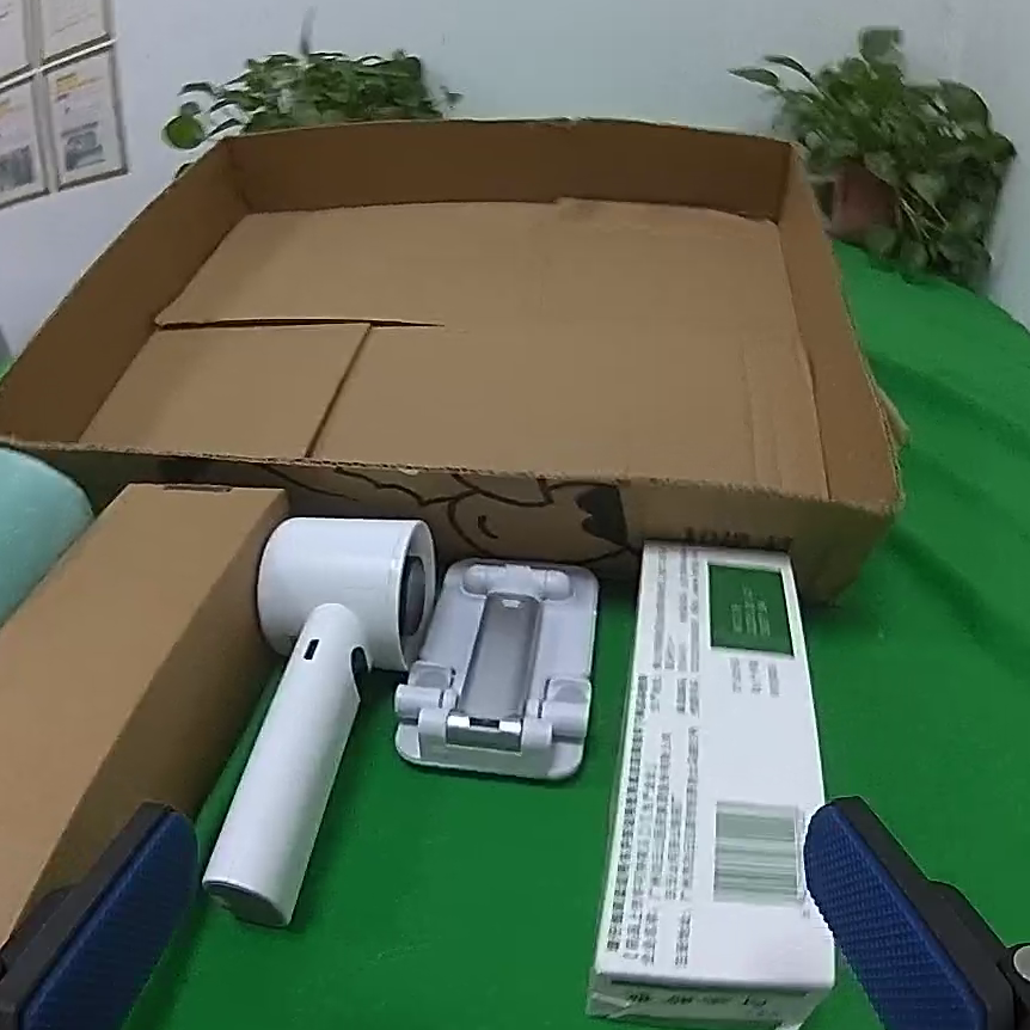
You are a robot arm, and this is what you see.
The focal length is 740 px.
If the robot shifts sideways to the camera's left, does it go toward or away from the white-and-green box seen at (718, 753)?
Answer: away from
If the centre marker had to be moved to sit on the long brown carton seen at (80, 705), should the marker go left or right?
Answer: left
